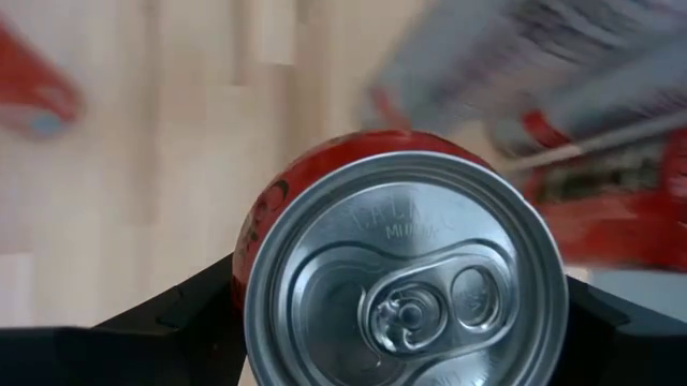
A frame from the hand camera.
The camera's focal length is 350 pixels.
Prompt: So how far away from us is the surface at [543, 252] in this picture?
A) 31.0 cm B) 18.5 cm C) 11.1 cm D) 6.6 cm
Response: D)

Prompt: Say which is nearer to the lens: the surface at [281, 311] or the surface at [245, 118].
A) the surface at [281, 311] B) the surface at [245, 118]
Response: A)

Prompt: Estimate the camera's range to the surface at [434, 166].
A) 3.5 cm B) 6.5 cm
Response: B)

